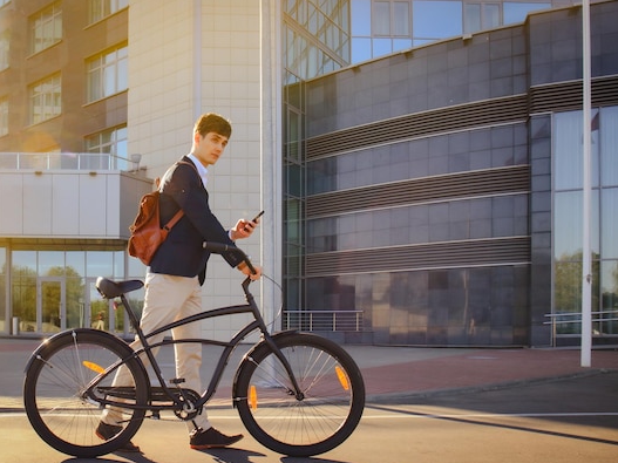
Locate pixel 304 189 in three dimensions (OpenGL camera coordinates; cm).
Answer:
(-17, 148, -2575)

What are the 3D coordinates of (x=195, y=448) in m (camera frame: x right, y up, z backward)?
(-0.76, -1.46, -4.91)

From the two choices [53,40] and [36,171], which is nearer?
[36,171]

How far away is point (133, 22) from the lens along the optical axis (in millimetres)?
26292

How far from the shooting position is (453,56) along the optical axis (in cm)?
2244

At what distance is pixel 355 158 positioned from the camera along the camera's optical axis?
24269 mm

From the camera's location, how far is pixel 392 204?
2339 centimetres

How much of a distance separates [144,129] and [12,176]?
15.4 feet

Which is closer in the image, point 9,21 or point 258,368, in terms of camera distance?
point 258,368

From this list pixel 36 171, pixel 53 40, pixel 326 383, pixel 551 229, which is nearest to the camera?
pixel 326 383

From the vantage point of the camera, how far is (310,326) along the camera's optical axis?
24.9 meters

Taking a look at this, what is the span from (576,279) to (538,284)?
0.97 meters

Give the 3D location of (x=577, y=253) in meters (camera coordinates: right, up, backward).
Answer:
(7.25, -0.60, -20.10)

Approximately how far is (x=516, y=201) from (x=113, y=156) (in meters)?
12.9

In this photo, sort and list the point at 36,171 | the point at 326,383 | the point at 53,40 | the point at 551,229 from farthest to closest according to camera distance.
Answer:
the point at 53,40
the point at 36,171
the point at 551,229
the point at 326,383

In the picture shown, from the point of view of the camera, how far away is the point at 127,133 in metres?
26.5

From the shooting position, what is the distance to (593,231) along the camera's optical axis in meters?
19.9

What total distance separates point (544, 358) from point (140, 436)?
40.2ft

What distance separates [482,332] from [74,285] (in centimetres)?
1445

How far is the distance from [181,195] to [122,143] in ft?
76.1

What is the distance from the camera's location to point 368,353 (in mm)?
18446

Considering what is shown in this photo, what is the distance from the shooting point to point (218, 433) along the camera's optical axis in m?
4.90

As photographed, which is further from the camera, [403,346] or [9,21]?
[9,21]
